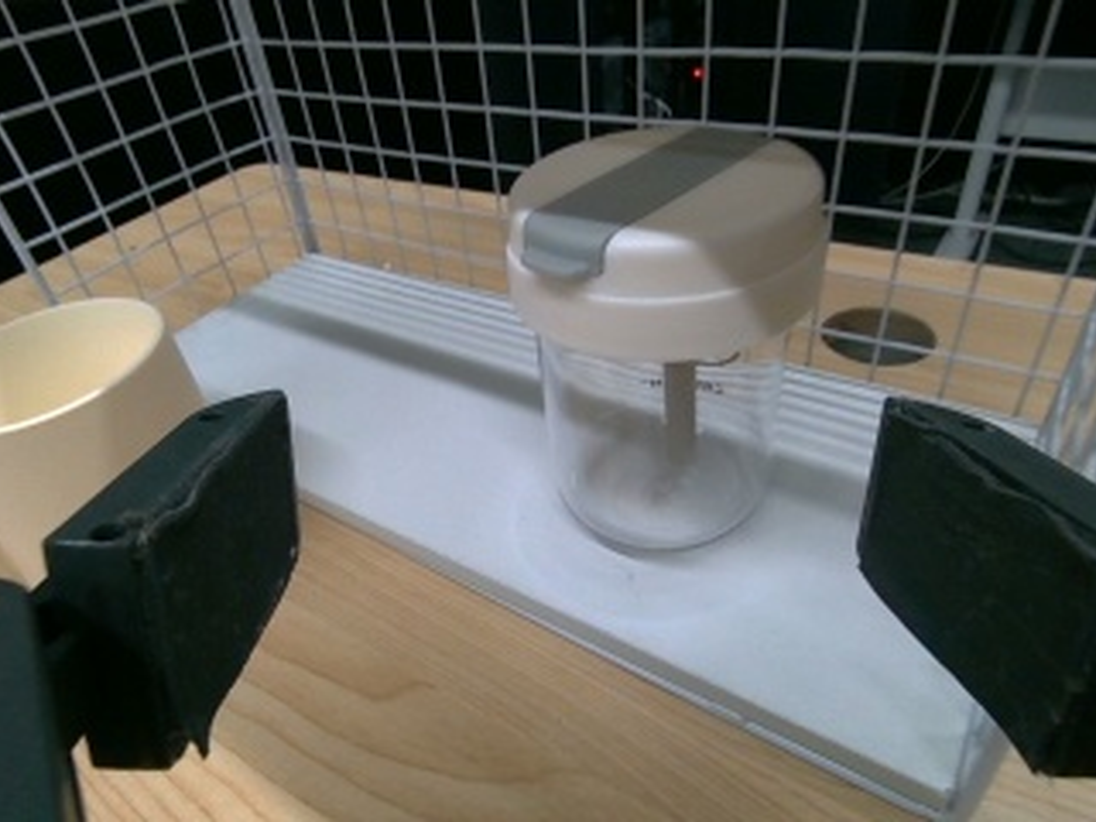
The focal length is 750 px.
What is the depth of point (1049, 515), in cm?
6.9
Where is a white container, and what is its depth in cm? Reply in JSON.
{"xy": [669, 224], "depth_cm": 17.0}
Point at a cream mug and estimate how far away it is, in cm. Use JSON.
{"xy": [39, 457], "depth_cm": 22.3}
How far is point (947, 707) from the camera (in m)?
0.19
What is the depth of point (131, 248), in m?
0.55
